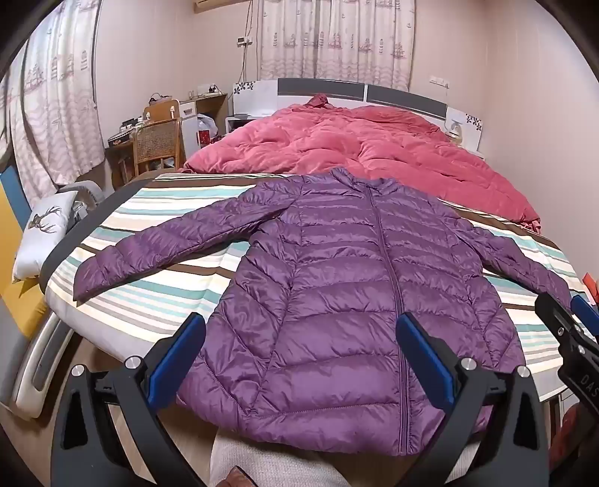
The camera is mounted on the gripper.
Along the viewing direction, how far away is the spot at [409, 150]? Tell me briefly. The range from the camera to the spot at [409, 150] is 94.9 cm.
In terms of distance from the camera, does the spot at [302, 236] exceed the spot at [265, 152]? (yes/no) no
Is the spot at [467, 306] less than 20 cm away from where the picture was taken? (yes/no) no
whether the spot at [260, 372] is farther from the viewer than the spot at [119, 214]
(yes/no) no
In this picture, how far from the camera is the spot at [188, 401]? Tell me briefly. In this image, the depth of the spot at [188, 401] is roughly 17.7 cm.
